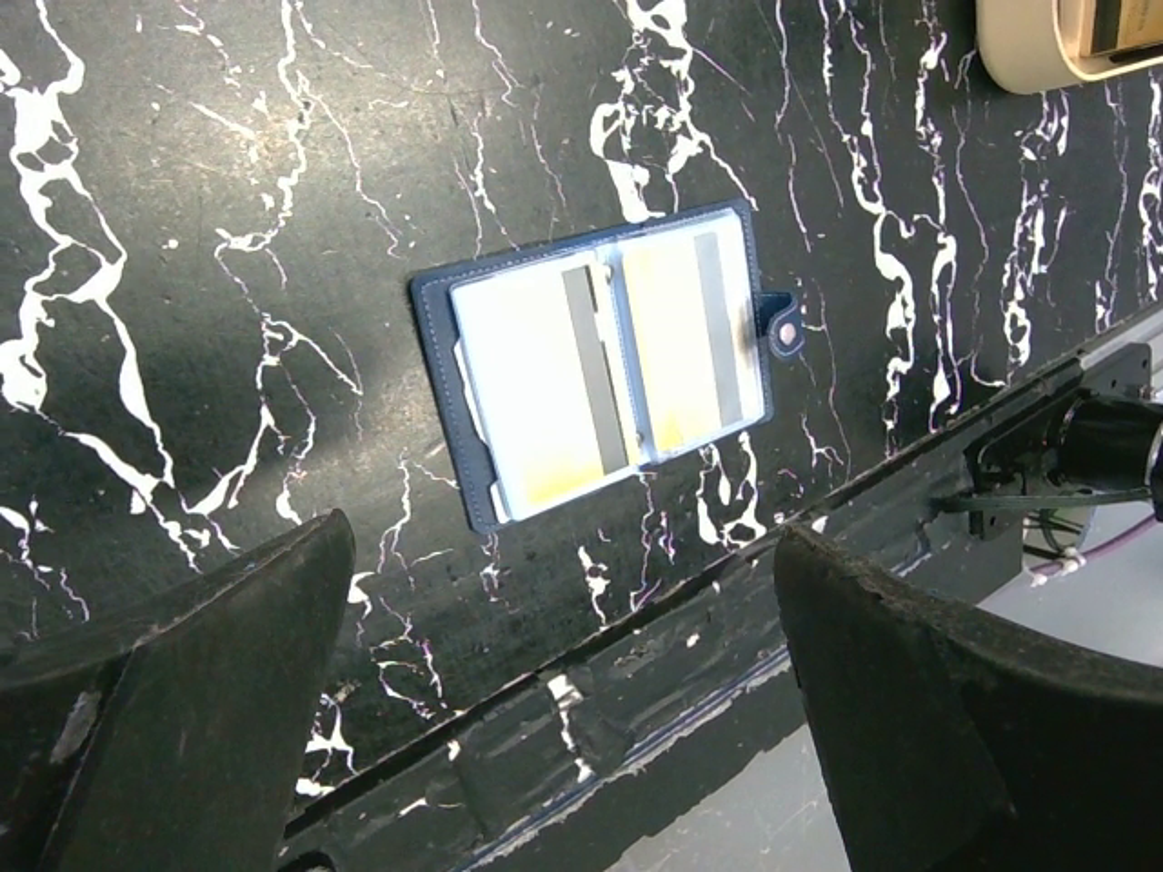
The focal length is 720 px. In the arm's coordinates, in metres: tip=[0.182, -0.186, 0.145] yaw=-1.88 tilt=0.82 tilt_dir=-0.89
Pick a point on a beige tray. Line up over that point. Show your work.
Beige tray: pixel (1027, 37)
Going straight down, the gripper lands at: (385, 426)
Error right in the picture ≈ 0.307 m
Error up in the picture ≈ 0.169 m
Picture right, in the arm's axes = (cos(yaw), sin(yaw)) = (cos(-1.88), sin(-1.88)) = (-0.304, -0.953)
Picture up, in the arm's axes = (-sin(yaw), cos(yaw)) = (0.953, -0.304)
Move = error right · picture right + error up · picture up = 0.307 · (-0.304, -0.953) + 0.169 · (0.953, -0.304) = (0.068, -0.344) m
Goal = tip + move = (0.182, -0.186) + (0.068, -0.344) = (0.250, -0.530) m
Length of the move = √(0.068² + (-0.344)²) = 0.351 m
Lined up to begin with (within 0.02 m)? 0.351 ≥ 0.02, so no
